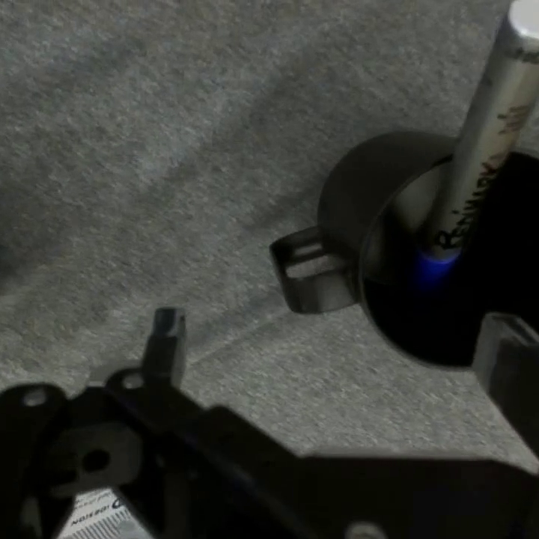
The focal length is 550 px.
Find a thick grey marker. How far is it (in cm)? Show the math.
Position in the image: (494, 124)
Endpoints: (468, 111), (516, 136)
Size in the image = sqrt((516 - 468)^2 + (136 - 111)^2) = 54 px
Physical size: about 1.5 cm
Distance from the camera = focal length * physical size / size in the image = 550 * 1.5 / 54 = 15.3 cm
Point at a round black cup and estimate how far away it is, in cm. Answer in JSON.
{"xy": [521, 270], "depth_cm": 22.6}
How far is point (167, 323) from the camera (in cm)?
14.5
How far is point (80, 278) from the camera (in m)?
0.305
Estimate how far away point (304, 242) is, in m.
0.242
